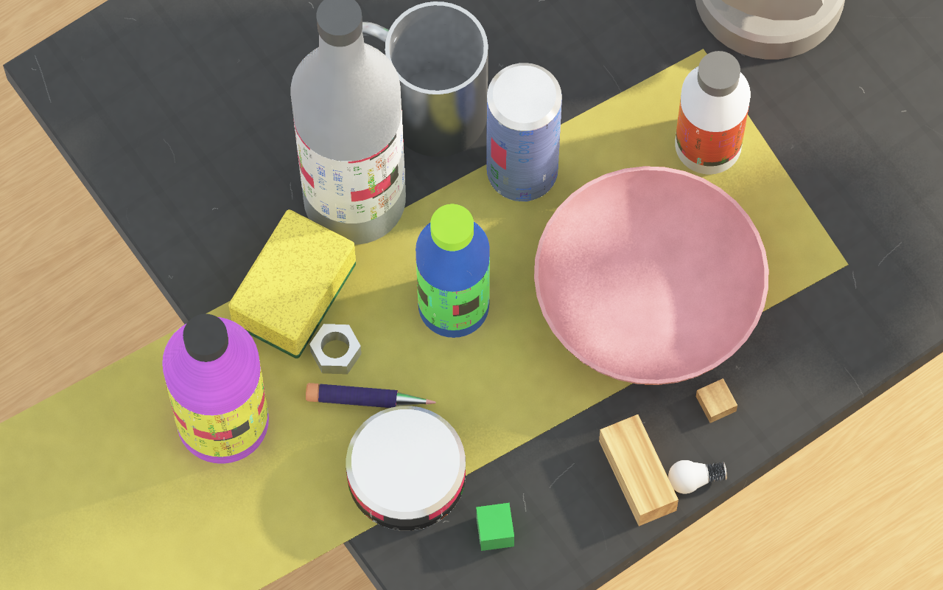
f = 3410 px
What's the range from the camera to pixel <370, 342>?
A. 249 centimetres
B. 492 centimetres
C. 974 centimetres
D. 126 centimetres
A

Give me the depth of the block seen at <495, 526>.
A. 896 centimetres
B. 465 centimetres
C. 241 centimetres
C

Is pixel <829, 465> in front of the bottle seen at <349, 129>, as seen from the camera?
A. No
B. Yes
A

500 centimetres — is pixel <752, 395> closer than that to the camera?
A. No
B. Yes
B

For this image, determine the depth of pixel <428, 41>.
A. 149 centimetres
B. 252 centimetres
B

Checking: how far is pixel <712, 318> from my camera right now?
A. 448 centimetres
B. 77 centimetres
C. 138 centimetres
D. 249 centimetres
D

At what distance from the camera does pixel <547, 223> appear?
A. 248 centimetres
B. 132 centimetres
A

